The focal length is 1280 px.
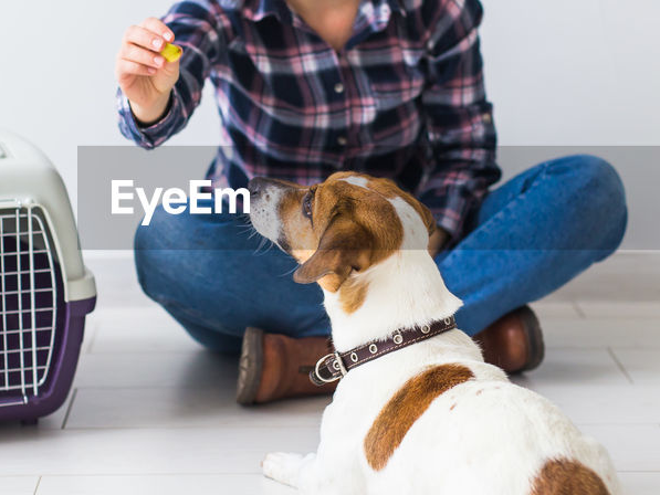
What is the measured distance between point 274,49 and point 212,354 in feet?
1.88

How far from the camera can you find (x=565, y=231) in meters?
1.99

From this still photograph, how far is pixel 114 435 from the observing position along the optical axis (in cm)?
183

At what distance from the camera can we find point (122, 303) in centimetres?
253

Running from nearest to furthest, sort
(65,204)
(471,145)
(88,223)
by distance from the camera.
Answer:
1. (65,204)
2. (471,145)
3. (88,223)

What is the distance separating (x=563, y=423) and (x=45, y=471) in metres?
0.74

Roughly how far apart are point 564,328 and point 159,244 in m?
0.83

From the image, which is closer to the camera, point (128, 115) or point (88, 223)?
point (128, 115)

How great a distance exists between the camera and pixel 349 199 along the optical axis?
4.72ft

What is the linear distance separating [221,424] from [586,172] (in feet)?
2.27

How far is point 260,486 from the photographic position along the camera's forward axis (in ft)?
5.40

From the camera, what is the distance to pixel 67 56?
235 centimetres

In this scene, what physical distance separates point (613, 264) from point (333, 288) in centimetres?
125

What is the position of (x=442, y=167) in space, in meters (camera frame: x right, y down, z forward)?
(0.19, -0.13, 2.13)

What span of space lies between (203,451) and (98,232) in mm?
849

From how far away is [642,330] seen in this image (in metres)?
2.38

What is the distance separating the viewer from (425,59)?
2.05m

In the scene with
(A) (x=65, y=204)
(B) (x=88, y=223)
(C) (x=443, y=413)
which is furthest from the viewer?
(B) (x=88, y=223)

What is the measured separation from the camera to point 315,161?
2059mm

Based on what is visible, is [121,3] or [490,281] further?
[121,3]

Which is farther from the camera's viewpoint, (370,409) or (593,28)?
(593,28)

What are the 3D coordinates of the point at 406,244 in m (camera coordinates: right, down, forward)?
(0.09, 0.00, 1.45)

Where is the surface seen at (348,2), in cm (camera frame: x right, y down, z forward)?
(3, -39, 202)
